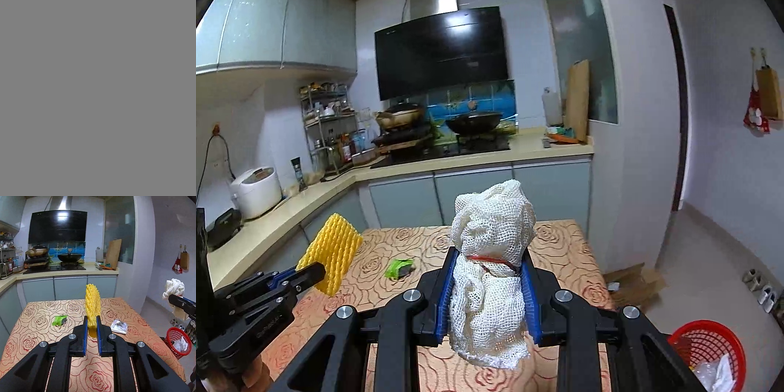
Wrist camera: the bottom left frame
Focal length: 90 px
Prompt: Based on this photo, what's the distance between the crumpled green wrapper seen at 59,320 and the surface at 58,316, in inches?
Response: Around 1.0 inches

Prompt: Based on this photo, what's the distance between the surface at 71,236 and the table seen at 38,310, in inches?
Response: Around 45.5 inches

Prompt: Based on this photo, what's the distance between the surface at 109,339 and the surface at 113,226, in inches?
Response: Around 56.5 inches

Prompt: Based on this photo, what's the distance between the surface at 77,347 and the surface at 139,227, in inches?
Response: Around 40.5 inches

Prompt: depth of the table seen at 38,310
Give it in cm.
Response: Around 42.5 centimeters

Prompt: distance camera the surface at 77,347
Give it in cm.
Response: Around 6.3 centimeters

